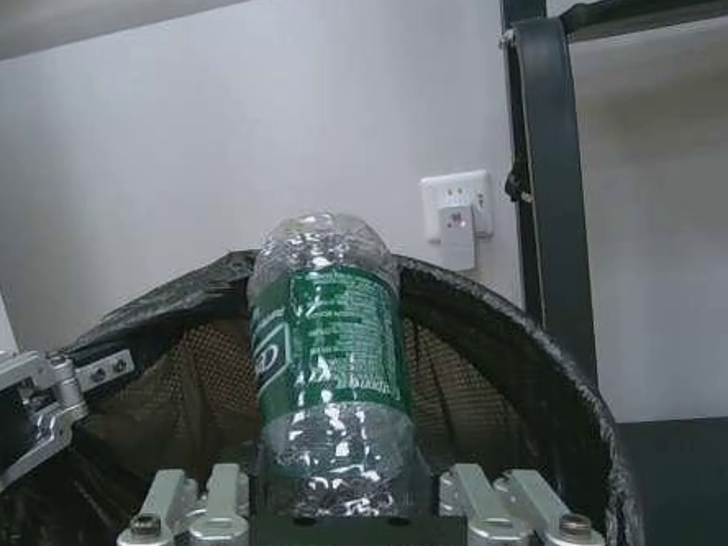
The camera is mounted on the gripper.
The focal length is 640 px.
**Question:** Give me the depth of the point at x=140, y=351. Answer in cm. Reply in plain English.
**Answer:** Estimated at 27.7 cm.

**Question:** How far away does the point at x=61, y=399 sit from the point where this was shot? Answer in cm. Reply in plain English.
**Answer:** Depth: 23.2 cm.

**Question:** The point at x=477, y=412 — depth? Answer in cm. Reply in plain English.
**Answer:** Close to 29.0 cm.

